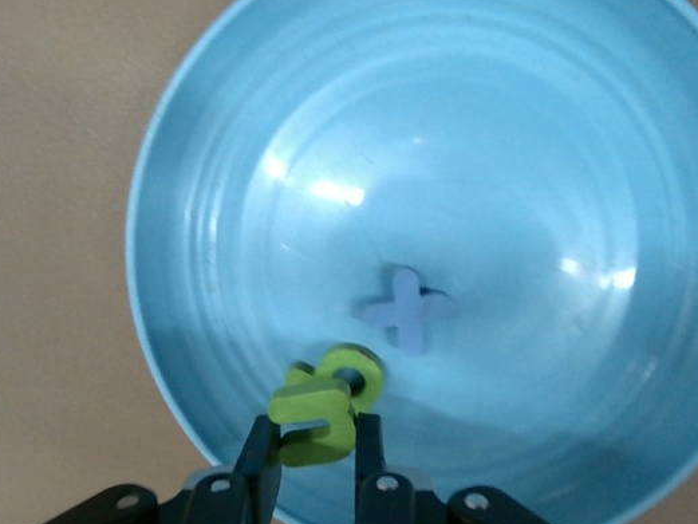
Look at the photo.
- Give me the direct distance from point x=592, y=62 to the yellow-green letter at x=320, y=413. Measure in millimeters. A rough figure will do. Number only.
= 139
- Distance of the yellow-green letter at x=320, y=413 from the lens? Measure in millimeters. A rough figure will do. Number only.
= 151
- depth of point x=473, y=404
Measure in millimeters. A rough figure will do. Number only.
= 184
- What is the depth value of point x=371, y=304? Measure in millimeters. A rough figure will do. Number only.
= 181
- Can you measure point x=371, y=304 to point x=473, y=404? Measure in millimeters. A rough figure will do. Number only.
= 51
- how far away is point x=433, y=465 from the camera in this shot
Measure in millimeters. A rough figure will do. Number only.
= 185
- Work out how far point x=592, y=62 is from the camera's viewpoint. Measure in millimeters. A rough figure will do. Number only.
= 166
